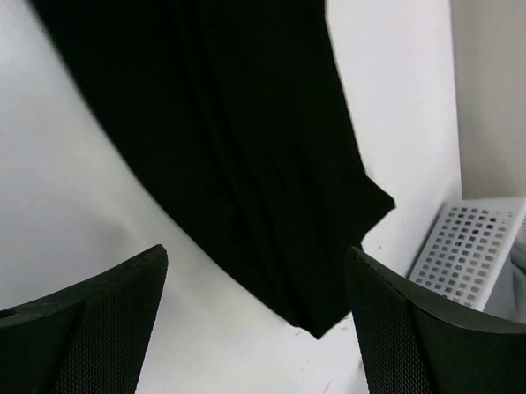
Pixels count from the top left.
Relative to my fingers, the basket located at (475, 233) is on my right.
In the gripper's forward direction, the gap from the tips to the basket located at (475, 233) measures 17.8 cm.
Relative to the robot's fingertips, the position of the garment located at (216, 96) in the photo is higher.
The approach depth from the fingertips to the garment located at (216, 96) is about 9.0 cm.
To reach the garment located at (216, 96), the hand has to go left.
